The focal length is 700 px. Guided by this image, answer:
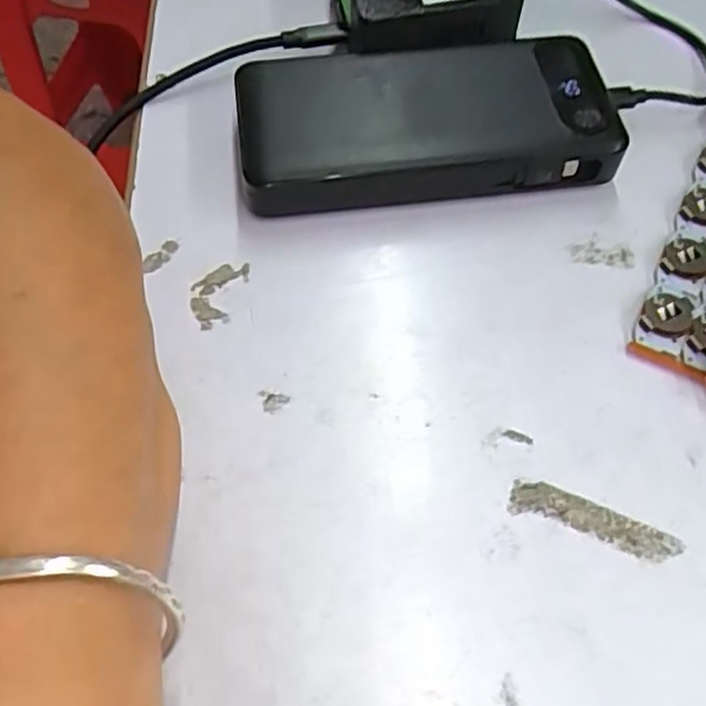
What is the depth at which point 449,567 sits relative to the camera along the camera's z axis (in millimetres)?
223

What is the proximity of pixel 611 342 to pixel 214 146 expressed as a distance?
20.2cm

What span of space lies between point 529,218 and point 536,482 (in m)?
0.120

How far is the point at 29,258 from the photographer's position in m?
0.198

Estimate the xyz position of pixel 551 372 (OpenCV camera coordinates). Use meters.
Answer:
(0.075, 0.007, 0.263)

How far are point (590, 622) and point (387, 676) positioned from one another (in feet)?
0.211

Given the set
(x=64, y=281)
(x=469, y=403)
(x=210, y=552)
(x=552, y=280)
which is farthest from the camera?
(x=552, y=280)

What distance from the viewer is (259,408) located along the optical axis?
0.821 feet

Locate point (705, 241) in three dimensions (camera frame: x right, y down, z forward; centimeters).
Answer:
(14.5, -4.6, 28.7)

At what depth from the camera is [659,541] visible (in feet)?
0.746

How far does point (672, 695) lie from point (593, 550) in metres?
0.045

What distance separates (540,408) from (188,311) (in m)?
0.137

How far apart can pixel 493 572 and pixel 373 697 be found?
0.053 meters

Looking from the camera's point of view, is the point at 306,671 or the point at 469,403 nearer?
the point at 306,671

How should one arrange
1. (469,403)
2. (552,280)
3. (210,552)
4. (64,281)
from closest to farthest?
(64,281) < (210,552) < (469,403) < (552,280)

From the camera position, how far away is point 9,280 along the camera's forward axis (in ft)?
0.632

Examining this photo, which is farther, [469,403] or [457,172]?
[457,172]

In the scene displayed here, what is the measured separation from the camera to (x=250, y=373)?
0.837ft

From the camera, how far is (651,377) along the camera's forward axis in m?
0.258

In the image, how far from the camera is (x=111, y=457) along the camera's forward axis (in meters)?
0.180

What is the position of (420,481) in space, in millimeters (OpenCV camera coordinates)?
(23, 44, 237)

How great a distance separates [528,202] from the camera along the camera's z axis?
0.989ft
